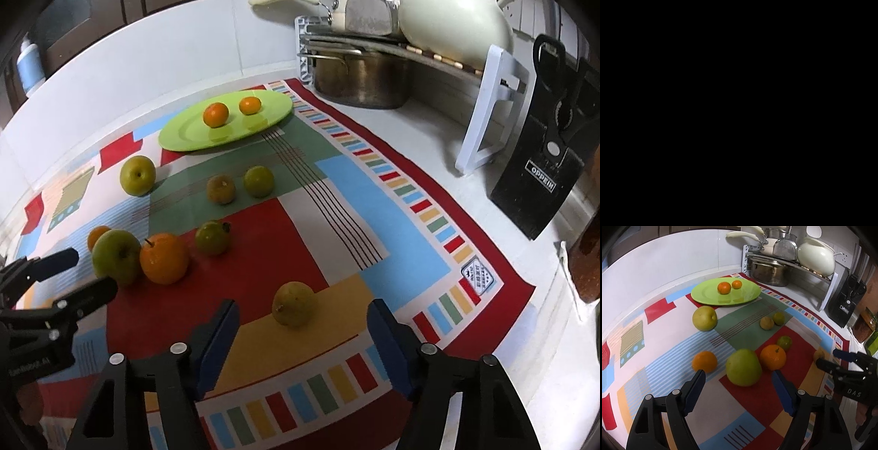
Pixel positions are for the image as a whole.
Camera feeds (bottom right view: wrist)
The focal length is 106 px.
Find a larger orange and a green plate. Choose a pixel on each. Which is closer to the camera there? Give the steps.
Larger orange: pixel (773, 357), depth ~ 14.1 cm
Green plate: pixel (705, 295), depth ~ 29.4 cm
Compare the depths: 14.1 < 29.4
Closer: larger orange
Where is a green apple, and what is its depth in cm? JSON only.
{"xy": [743, 367], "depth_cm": 11.8}
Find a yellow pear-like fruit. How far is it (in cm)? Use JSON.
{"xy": [704, 320], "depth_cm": 17.8}
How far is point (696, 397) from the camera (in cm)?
8.1
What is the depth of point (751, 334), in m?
0.208
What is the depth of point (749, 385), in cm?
12.5
